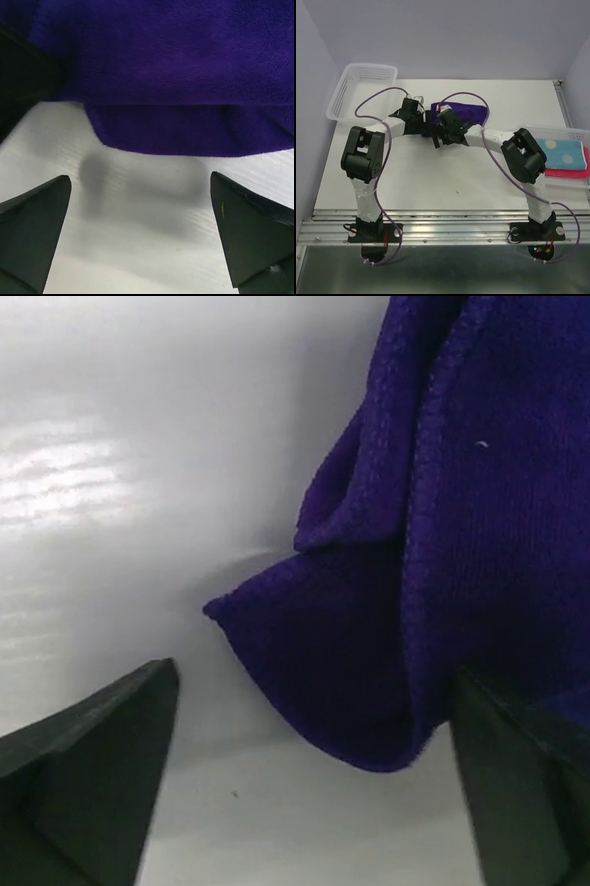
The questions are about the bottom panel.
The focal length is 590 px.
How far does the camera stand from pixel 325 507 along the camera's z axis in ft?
0.468

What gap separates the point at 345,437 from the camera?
0.474 ft

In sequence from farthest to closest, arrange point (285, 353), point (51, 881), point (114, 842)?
point (285, 353) > point (114, 842) > point (51, 881)

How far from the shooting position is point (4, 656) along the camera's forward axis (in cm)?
14.8

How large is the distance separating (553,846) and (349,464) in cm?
9.5

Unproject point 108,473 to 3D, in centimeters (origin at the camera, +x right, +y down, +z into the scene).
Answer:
(-4.4, -2.8, 14.3)

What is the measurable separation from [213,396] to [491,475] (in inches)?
2.71

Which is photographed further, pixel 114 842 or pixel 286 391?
pixel 286 391

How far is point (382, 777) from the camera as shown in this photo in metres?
0.173

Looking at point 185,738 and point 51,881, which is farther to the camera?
point 185,738

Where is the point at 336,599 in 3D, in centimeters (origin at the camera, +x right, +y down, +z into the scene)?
(1.0, 0.2, 14.6)

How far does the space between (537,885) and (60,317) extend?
0.146m

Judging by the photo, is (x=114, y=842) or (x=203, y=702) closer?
(x=114, y=842)

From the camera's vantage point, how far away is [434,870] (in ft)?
0.604

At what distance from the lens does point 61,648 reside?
0.492 feet

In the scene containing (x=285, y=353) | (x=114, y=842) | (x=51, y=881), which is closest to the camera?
(x=51, y=881)

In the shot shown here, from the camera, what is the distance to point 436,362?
12.8 cm

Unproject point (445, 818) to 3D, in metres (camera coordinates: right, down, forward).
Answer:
(0.048, 0.072, 0.180)

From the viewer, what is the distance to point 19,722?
0.498 ft

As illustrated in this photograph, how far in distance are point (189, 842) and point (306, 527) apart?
0.096 m

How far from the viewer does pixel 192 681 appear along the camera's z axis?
15.7 cm

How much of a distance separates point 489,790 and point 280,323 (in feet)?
0.378

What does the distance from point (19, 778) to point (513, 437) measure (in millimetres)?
120
